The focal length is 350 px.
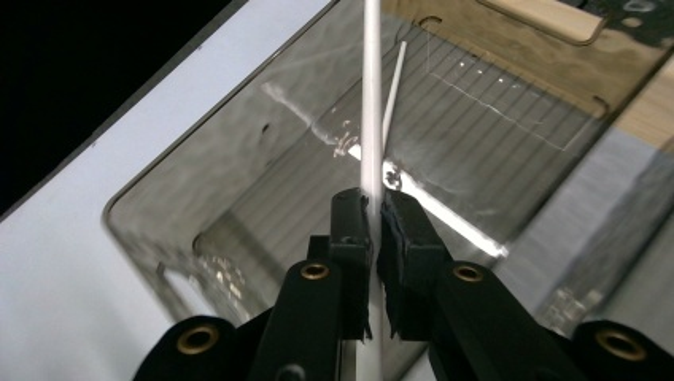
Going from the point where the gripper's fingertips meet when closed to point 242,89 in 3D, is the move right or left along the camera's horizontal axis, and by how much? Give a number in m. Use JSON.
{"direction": "left", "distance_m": 0.061}

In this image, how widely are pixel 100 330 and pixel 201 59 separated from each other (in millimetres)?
228

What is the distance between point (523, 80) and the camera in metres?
0.235

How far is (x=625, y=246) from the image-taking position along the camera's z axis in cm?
18.8

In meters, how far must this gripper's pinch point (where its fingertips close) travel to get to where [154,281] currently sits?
0.112

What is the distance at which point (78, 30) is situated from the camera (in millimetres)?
300

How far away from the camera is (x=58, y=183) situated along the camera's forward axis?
0.288 m

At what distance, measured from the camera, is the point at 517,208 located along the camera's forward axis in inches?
8.15

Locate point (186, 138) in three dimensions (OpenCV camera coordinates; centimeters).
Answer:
(-8.0, -2.7, 18.3)

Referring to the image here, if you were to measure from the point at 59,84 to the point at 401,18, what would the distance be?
1.000 feet

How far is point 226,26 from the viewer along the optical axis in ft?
1.030

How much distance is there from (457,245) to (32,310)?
0.303 m

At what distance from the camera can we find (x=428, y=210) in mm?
218

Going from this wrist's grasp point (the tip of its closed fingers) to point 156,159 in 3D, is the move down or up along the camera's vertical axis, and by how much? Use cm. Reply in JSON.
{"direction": "up", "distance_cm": 2.3}

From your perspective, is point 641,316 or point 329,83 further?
point 329,83

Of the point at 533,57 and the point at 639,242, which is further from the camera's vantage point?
the point at 533,57

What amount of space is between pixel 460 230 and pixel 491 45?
0.138 m

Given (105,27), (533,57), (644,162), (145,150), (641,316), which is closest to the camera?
(641,316)

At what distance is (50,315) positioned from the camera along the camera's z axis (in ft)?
0.809

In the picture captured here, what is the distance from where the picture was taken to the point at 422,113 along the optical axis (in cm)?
24.2

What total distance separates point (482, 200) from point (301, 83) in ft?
0.446

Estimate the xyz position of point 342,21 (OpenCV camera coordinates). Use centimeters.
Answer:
(0.4, -10.6, 21.5)

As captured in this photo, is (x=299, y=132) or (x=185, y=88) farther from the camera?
(x=185, y=88)

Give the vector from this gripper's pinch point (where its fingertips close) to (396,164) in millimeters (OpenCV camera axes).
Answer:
(32, -24, 120)

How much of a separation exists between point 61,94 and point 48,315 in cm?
19.4

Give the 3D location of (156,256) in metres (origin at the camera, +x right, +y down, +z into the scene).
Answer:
(-0.097, 0.035, 0.185)

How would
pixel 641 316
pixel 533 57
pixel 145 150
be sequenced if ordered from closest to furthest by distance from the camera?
pixel 641 316
pixel 533 57
pixel 145 150
